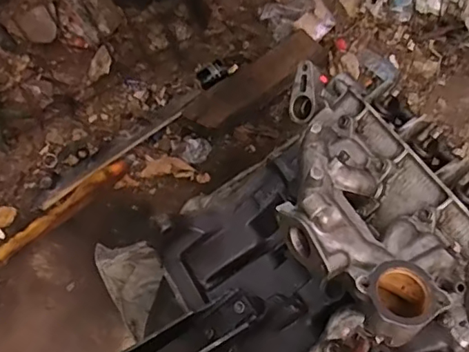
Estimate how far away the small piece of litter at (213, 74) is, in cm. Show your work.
Endpoints: (199, 82), (226, 65)
Real size ≈ 9.4 cm
Size in the image = √((226 − 199)² + (82 − 65)²) = 32 px
Focal length ≈ 510 px
Distance = focal length × real size ÷ size in the image = 510 × 9.4 ÷ 32 = 149.8 cm
